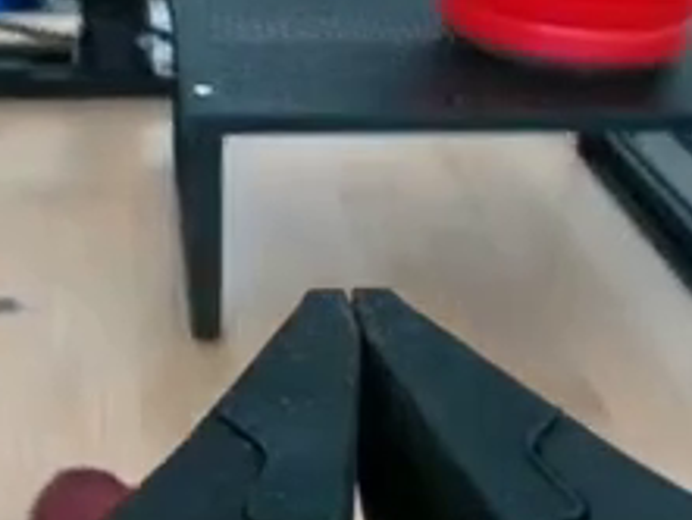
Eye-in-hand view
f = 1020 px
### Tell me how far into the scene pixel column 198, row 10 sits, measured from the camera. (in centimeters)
Maybe 58.3 cm.

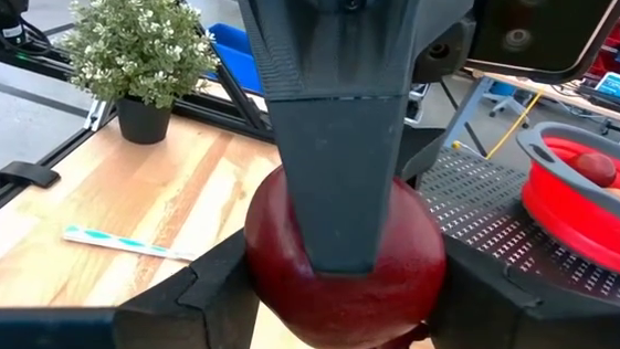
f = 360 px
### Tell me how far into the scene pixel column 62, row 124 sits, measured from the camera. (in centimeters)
Maybe 180.5 cm.

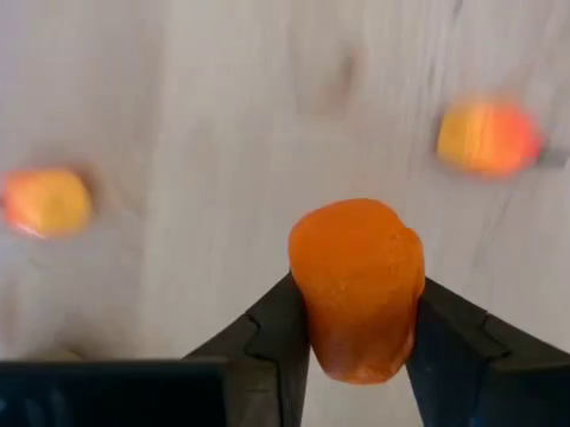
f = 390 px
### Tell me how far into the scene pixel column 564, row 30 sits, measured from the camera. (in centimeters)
Maybe 13.3 cm.

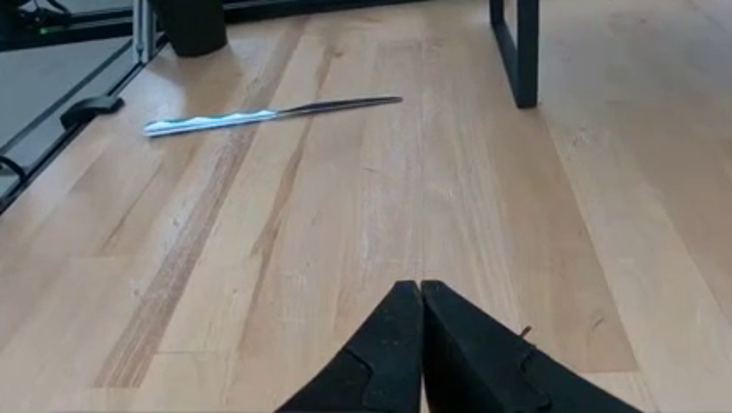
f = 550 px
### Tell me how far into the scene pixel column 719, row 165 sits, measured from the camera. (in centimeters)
Maybe 34.6 cm.

